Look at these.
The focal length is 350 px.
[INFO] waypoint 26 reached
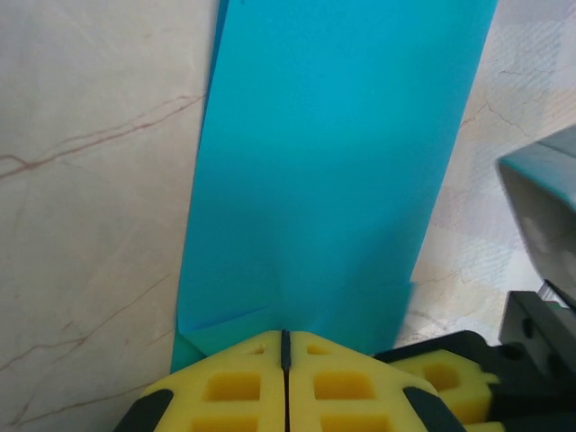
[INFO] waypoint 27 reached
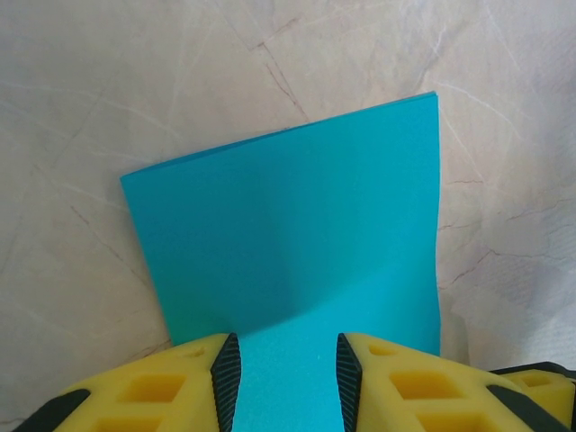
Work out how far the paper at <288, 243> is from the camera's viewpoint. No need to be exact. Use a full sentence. Along the camera's viewing axis, the paper at <288, 243> is 94 millimeters out.
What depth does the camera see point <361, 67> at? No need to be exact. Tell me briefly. The photo places point <361, 67> at a depth of 94 millimeters.
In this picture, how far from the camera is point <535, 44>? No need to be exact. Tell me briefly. From the lens, point <535, 44> is about 136 millimeters away.
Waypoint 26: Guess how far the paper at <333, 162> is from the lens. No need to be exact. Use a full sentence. The distance from the camera to the paper at <333, 162> comes out to 88 millimeters.
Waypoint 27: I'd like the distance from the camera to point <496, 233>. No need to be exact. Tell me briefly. Point <496, 233> sits 156 millimeters from the camera.
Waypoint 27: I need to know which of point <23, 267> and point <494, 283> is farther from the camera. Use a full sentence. When point <23, 267> and point <494, 283> are compared by camera distance, the farther is point <494, 283>.
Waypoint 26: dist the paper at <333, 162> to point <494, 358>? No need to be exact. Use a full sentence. The estimated distance from point <494, 358> to the paper at <333, 162> is 78 millimeters.
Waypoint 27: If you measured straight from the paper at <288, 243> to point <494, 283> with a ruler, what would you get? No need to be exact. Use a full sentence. The actual distance between the paper at <288, 243> and point <494, 283> is close to 125 millimeters.
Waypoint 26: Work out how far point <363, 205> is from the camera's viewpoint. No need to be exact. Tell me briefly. Point <363, 205> is at a depth of 102 millimeters.
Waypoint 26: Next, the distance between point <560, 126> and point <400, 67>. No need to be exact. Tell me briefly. The distance of point <560, 126> from point <400, 67> is about 258 millimeters.
